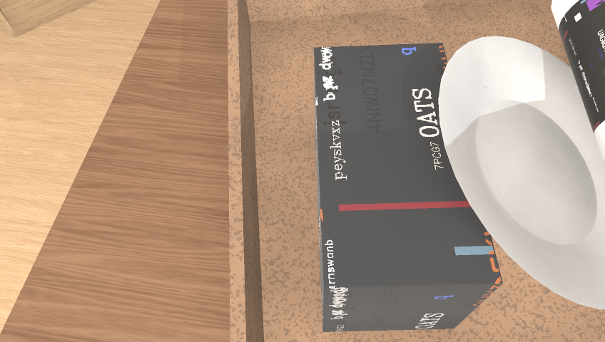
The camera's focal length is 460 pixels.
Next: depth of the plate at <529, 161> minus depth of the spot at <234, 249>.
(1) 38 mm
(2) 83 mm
1
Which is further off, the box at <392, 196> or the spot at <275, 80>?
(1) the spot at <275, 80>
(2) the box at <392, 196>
1
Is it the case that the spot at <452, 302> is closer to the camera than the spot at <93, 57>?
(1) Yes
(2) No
1
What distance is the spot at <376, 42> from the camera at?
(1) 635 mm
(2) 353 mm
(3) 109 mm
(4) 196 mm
2
